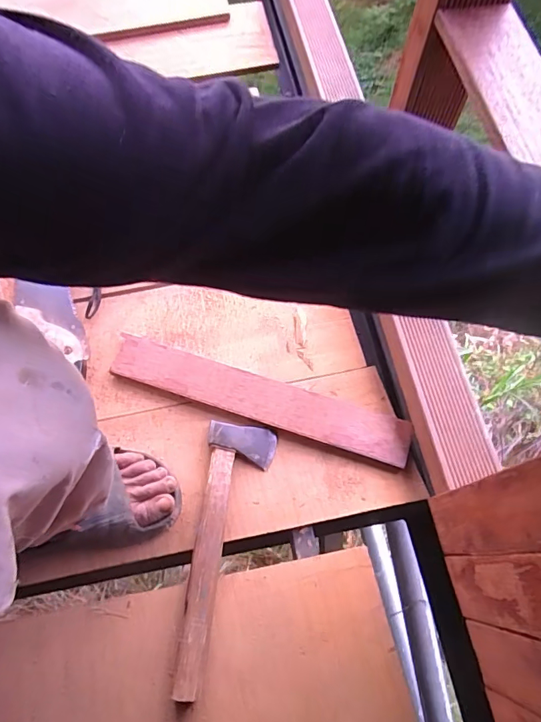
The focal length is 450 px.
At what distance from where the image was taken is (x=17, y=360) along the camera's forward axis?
0.635 ft

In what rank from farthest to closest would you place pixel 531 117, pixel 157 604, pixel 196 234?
pixel 157 604, pixel 531 117, pixel 196 234

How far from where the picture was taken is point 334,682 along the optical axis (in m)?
0.472

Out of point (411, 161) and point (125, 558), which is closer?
point (411, 161)

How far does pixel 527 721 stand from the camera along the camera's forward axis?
385 mm

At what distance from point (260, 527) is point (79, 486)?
280 millimetres

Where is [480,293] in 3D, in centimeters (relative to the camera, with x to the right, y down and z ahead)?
(10.6, -3.3, 23.4)

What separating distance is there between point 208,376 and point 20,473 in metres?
0.434

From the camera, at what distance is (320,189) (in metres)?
0.200

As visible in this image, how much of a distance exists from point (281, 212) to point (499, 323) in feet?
0.489

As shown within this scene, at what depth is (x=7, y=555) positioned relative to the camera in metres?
0.195

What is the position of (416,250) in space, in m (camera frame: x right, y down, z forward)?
(0.067, -0.050, 0.215)

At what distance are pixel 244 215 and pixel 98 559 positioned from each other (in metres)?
0.490

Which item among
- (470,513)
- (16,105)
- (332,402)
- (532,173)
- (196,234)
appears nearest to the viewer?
(16,105)

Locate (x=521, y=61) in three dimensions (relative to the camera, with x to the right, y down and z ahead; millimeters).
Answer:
(199, -235, 386)

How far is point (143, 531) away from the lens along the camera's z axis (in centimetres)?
52.5

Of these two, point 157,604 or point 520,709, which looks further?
point 157,604

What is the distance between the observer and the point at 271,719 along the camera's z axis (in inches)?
17.66

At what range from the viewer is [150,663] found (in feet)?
1.566

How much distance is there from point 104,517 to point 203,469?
5.37 inches

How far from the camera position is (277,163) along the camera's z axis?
0.640 ft

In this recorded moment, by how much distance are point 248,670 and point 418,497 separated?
284mm

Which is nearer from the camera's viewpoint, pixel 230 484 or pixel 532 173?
pixel 532 173
